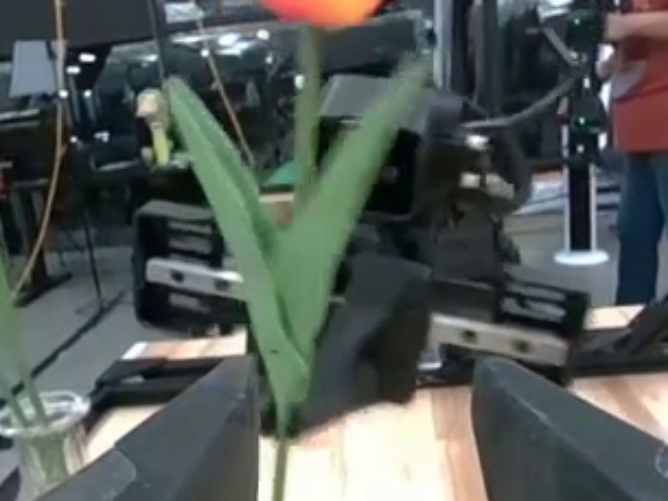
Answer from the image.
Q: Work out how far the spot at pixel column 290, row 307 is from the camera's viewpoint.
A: I'd say 0.164 m.
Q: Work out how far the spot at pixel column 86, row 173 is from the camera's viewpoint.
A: I'd say 4.059 m.
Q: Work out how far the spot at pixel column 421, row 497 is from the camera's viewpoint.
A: I'd say 0.495 m.
